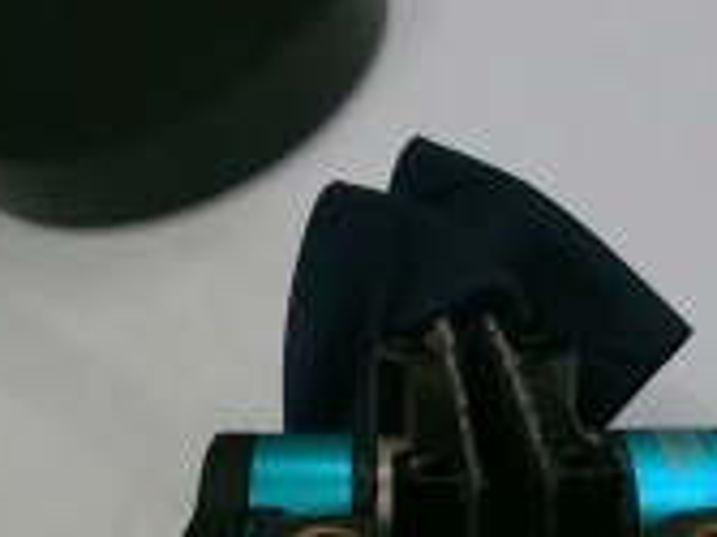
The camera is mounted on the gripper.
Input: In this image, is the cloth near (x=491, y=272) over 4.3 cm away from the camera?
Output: Yep.
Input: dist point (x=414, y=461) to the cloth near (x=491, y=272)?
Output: 2.3 cm.
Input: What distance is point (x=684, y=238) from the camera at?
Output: 22.1 cm.
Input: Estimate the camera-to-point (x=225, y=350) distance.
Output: 23.7 cm.
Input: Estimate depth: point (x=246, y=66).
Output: 30.6 cm.
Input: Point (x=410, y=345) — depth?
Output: 9.4 cm.
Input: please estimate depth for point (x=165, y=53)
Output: 32.4 cm.
